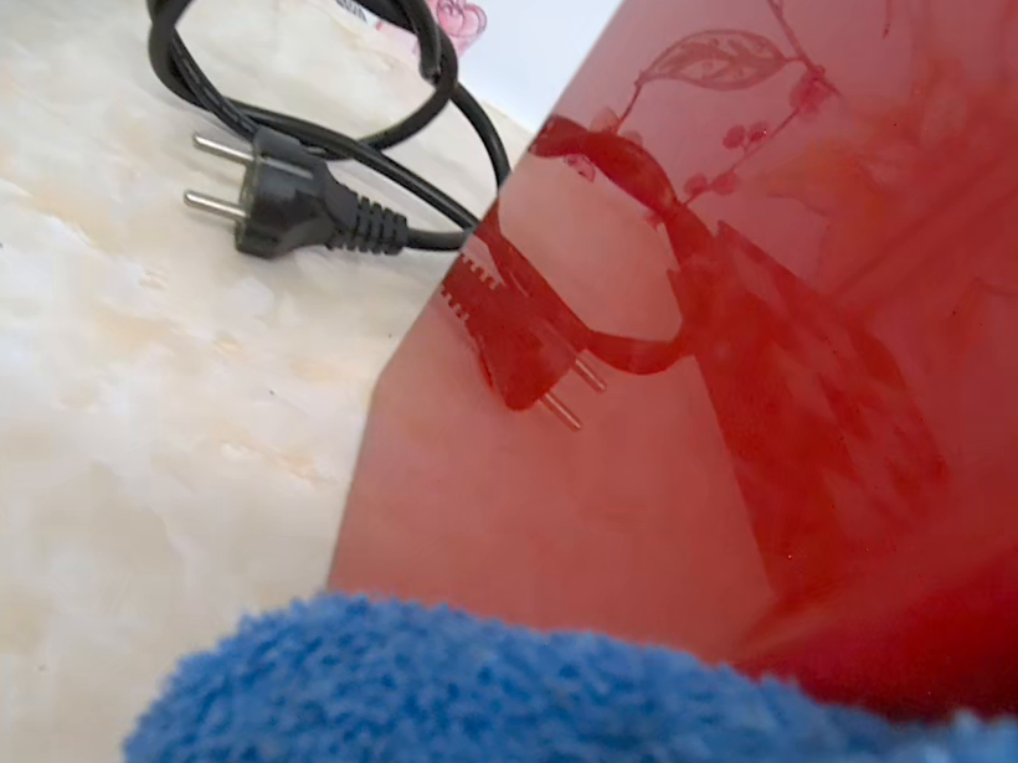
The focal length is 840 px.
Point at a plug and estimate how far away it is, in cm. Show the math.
Position in the image: (294, 206)
Edge pixels: (254, 254), (322, 159)
Size in pixels = sqrt((322 - 254)^2 + (254 - 159)^2) = 117 px
Real size: about 3.7 cm
Depth = focal length * real size / size in pixels = 840 * 3.7 / 117 = 26.6 cm
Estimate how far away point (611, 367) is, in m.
0.13
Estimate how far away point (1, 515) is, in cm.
18.8
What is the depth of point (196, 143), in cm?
30.2
